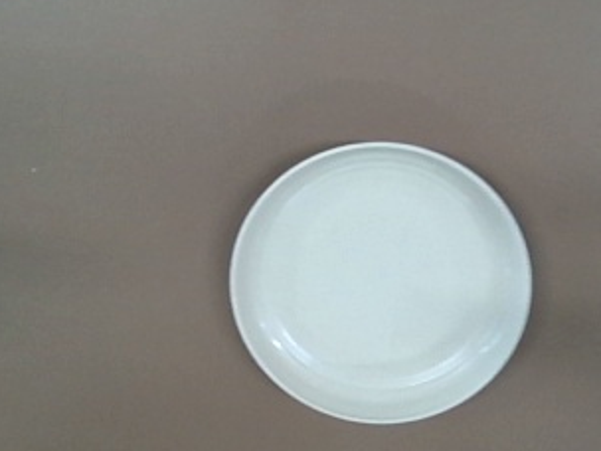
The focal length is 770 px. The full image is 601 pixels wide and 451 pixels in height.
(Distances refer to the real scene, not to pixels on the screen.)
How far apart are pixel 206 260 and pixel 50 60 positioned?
0.169m

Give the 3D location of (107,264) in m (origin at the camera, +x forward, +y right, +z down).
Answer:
(0.551, -0.136, 0.027)

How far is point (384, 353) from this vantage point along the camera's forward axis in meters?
0.539

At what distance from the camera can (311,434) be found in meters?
0.568

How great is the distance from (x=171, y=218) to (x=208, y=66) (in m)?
0.108

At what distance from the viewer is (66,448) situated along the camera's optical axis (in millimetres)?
598

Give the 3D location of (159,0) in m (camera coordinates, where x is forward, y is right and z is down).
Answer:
(0.496, -0.091, -0.145)

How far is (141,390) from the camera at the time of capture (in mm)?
576

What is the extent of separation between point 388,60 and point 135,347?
274mm

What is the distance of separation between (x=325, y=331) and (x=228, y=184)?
122 millimetres

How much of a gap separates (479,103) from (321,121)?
0.103 meters

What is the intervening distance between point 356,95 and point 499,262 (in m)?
0.144

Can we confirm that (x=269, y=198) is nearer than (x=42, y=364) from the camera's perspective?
Yes

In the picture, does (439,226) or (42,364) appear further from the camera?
(42,364)

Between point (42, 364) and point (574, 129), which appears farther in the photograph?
point (42, 364)

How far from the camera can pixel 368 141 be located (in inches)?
19.83

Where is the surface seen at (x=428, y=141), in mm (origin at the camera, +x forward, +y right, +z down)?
(499, 84, -55)

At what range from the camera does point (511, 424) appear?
1.786 feet

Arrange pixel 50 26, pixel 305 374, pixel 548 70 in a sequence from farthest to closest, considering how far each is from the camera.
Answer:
pixel 305 374
pixel 50 26
pixel 548 70

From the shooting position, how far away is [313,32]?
1.606 feet

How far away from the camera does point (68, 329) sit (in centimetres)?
56.9

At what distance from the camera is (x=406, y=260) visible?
0.518 metres

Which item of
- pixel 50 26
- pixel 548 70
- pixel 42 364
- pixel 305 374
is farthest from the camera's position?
pixel 42 364
